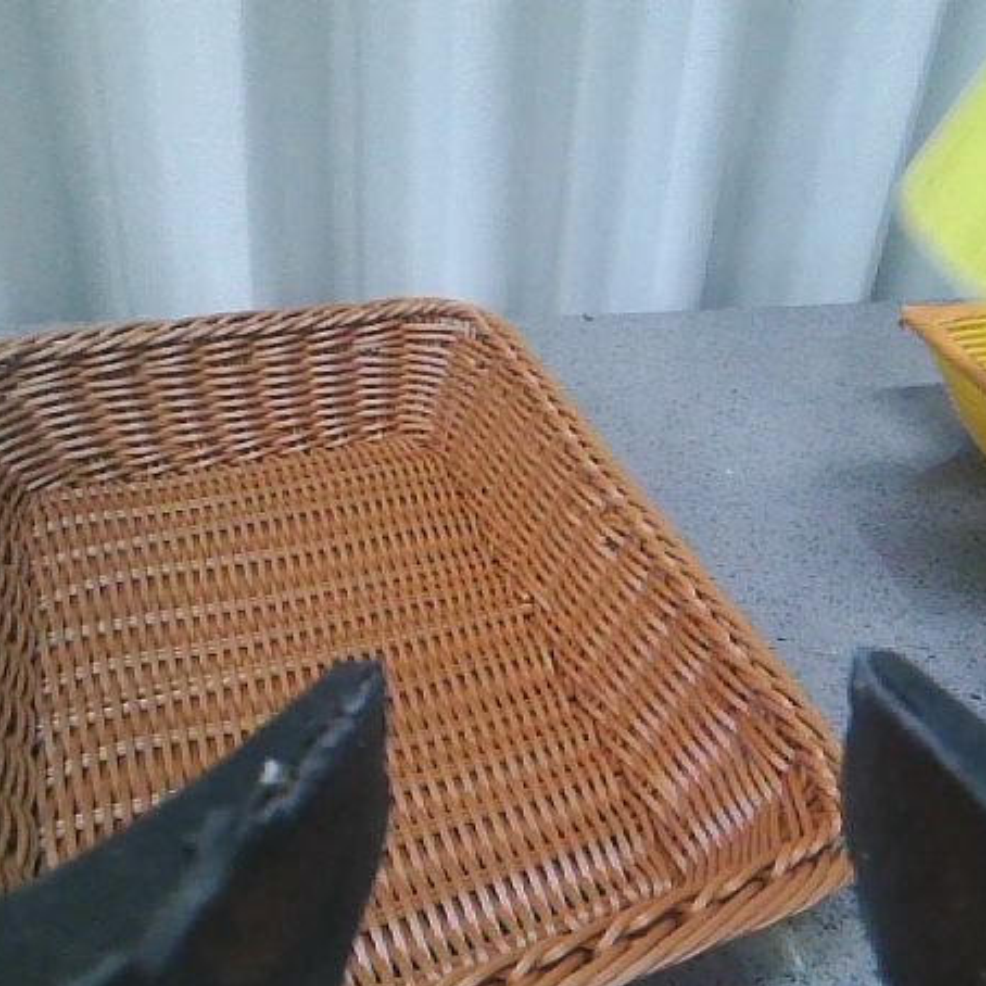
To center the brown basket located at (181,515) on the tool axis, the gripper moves 17 cm left and 9 cm down.
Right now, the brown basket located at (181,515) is 36 cm from the gripper tips.
